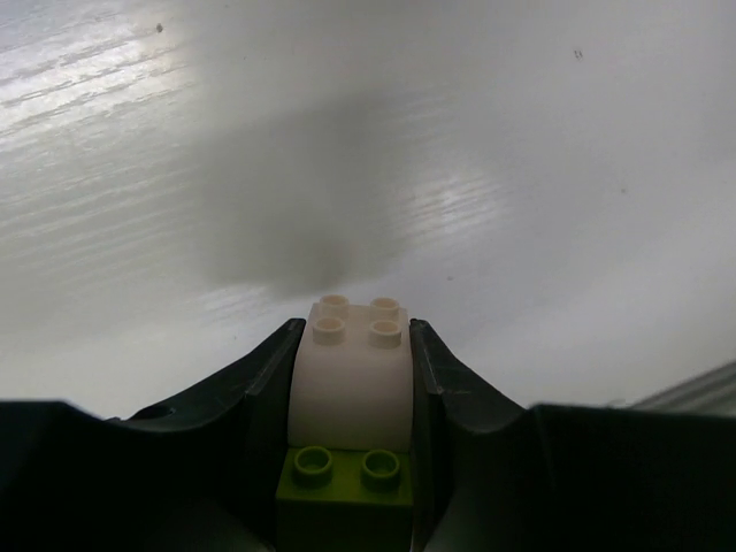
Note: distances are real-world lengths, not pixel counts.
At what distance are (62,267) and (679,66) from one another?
231 millimetres

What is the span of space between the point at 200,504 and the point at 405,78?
0.13 metres

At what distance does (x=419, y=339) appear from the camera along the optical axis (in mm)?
122

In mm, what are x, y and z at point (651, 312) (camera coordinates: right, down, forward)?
(142, 16, 225)

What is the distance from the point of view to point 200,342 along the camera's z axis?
17.0 centimetres

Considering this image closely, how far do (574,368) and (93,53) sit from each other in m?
0.23

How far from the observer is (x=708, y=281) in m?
0.23

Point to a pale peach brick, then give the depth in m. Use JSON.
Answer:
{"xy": [351, 380], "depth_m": 0.118}

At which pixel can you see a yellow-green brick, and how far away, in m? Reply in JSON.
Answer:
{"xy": [345, 489], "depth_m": 0.104}

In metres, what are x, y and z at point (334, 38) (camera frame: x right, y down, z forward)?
(-0.010, -0.073, 0.136)

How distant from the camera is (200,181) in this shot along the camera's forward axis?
14.5 cm

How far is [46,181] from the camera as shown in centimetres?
13.4

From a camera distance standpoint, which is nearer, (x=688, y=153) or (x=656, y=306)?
(x=688, y=153)

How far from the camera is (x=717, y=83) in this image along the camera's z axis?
0.578 feet

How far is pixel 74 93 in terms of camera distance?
12.6cm

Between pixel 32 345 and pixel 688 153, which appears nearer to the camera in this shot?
pixel 32 345

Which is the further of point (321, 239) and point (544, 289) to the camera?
point (544, 289)

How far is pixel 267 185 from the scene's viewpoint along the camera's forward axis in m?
0.15

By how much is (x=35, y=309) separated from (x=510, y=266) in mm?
177
